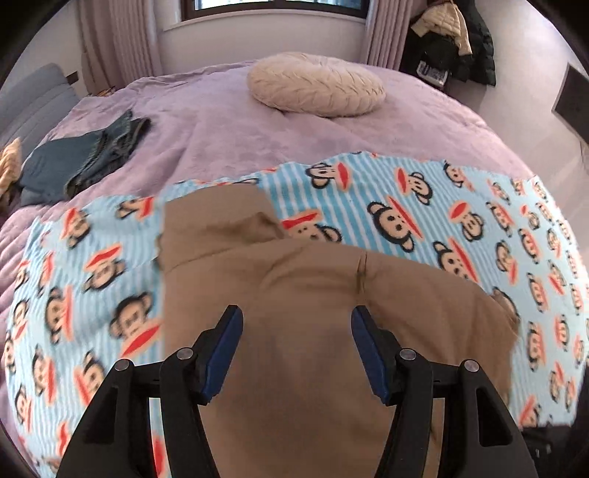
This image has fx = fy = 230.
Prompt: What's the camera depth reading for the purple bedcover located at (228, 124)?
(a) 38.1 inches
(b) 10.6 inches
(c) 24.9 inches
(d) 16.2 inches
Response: (d)

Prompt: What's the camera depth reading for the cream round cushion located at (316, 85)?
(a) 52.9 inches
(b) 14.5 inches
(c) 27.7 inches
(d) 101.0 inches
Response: (b)

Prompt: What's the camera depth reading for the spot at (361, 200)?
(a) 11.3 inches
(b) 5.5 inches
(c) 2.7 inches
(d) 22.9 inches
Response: (a)

